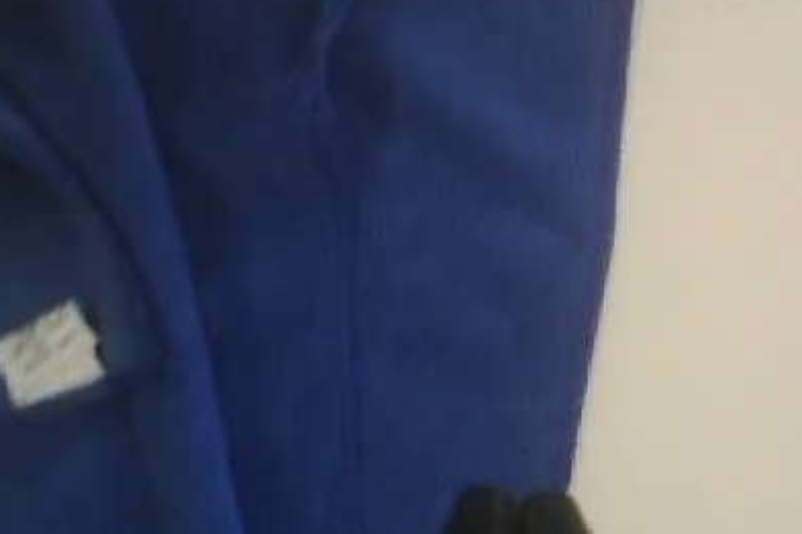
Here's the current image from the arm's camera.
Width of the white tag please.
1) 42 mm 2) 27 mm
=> 2) 27 mm
